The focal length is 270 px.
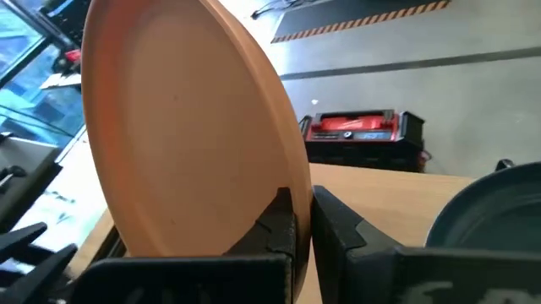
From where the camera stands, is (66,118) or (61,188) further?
(66,118)

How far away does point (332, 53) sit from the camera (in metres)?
2.160

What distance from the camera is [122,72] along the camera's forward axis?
17.7 centimetres

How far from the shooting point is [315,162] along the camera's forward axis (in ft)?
4.252

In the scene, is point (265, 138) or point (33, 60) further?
point (33, 60)

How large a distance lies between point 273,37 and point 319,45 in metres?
0.620

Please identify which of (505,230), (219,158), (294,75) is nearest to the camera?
(219,158)

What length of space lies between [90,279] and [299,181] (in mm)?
60

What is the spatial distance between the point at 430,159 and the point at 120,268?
1517 mm

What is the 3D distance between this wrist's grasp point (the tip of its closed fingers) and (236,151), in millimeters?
40

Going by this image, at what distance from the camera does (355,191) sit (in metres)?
0.319

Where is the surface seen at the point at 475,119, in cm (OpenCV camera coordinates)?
(99.3, -16.2, 135.2)

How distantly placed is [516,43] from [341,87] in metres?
0.969

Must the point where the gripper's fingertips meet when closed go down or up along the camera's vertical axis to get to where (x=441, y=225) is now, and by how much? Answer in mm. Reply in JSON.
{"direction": "down", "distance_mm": 41}

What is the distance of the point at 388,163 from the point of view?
111.5cm

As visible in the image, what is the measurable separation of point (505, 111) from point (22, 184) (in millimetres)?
1921

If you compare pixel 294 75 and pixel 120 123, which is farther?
pixel 294 75

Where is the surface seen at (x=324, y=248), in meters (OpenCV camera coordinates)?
(0.013, 0.027, 0.076)

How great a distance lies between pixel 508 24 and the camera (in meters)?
1.591

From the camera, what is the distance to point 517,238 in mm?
212

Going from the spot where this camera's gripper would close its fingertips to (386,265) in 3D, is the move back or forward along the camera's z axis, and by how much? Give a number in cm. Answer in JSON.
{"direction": "back", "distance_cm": 6.5}

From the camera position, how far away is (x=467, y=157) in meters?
1.264

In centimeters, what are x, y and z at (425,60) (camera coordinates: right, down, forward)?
(93.9, -57.7, 170.9)

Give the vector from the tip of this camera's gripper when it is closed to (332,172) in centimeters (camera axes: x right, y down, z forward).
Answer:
(6.1, 0.8, 23.8)

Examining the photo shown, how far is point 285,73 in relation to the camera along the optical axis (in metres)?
2.293

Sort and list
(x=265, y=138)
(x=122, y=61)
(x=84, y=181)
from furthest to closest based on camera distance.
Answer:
(x=84, y=181) → (x=122, y=61) → (x=265, y=138)

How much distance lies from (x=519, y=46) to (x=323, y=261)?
2019mm
